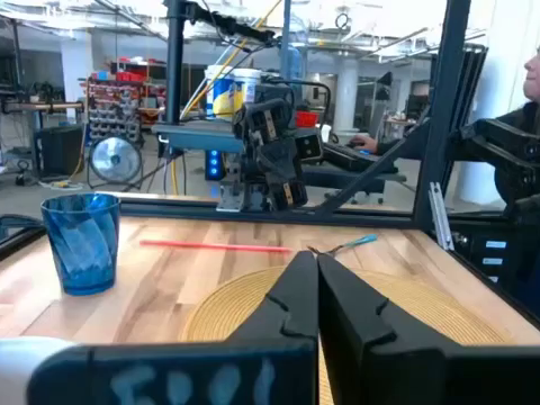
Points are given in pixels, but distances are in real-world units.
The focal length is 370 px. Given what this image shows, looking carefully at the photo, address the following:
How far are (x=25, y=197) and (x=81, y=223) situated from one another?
10.404 ft

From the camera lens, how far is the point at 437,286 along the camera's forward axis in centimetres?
44.2

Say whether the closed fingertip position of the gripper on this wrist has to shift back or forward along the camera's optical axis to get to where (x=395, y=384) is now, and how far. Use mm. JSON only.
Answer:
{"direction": "back", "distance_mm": 59}

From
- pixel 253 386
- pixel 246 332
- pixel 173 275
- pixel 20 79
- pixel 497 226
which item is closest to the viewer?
pixel 253 386

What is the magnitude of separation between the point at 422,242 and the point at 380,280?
0.511 ft

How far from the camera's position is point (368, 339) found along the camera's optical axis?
0.196 feet

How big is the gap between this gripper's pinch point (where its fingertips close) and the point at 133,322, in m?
0.311

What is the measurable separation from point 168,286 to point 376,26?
12.543 ft

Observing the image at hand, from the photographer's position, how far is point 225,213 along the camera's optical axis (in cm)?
63.2

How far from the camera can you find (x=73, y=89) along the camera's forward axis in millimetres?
4134

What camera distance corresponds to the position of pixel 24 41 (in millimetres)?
3931

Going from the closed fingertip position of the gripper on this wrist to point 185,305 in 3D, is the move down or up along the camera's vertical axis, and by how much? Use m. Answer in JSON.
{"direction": "down", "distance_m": 0.088}

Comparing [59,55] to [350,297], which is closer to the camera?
[350,297]

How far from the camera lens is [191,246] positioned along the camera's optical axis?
51.2 cm

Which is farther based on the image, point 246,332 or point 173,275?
point 173,275

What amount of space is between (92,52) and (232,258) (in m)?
4.337

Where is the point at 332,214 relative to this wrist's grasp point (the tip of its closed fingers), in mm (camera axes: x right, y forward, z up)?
(97, 542, -1)

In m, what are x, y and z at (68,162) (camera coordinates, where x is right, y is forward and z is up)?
(-2.030, 3.747, 0.402)

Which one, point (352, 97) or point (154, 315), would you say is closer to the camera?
point (154, 315)

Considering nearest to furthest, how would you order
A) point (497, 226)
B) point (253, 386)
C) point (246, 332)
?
point (253, 386) → point (246, 332) → point (497, 226)

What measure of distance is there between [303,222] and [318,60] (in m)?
3.369

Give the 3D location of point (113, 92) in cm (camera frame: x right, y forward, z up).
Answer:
(-153.8, 364.5, 107.7)

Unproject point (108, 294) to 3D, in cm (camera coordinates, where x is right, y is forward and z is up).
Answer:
(-17.7, 40.5, -10.1)

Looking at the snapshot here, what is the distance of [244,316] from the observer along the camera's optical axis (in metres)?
0.372

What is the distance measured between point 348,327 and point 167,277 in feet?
1.314

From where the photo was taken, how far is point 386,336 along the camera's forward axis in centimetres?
5.9

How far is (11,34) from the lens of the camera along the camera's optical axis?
3.876 meters
